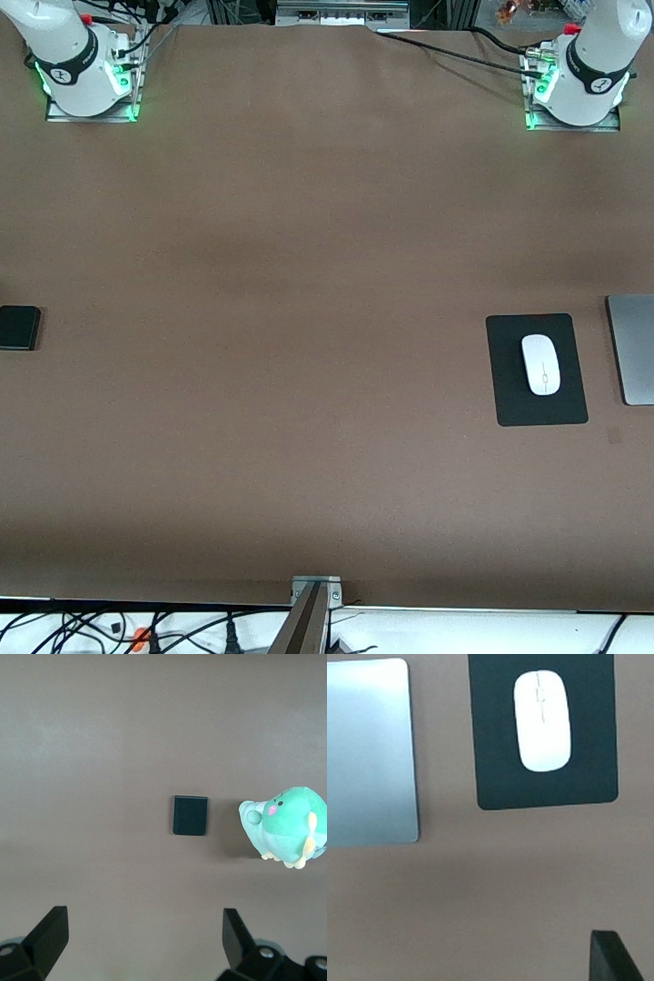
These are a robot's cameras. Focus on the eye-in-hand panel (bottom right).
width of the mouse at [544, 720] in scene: 6 centimetres
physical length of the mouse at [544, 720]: 11 centimetres
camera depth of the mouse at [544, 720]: 57 centimetres
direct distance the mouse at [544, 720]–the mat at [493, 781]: 9 centimetres
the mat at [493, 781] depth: 60 centimetres
